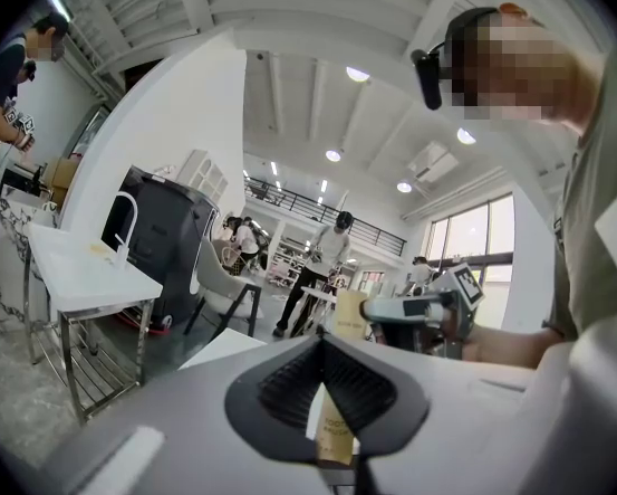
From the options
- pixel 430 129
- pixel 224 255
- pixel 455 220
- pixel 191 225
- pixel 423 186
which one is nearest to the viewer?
pixel 191 225

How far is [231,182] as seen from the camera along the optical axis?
3.518m

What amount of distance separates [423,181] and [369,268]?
13.508ft

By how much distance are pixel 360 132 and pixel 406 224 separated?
406.4 cm

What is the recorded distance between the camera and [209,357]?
0.410m

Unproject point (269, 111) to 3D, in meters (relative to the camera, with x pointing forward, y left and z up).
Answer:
(5.403, 1.534, 5.204)

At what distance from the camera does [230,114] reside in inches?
97.73

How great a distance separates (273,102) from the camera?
490.2 centimetres

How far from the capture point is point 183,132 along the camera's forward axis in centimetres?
176.5

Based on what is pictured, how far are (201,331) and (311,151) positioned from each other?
6911 millimetres

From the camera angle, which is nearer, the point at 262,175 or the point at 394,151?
the point at 394,151

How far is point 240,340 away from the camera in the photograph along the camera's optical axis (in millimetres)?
572

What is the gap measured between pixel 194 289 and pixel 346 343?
1.617 metres

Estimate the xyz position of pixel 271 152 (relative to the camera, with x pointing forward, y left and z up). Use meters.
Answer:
(6.363, 1.529, 3.894)

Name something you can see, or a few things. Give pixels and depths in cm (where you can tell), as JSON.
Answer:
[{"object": "dark cabinet", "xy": [164, 239], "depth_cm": 91.4}, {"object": "steel-legged white table", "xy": [78, 278]}, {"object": "white partition wall", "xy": [169, 115]}]

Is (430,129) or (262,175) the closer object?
(430,129)

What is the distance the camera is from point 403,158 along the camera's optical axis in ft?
16.494

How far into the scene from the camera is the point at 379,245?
6395 mm
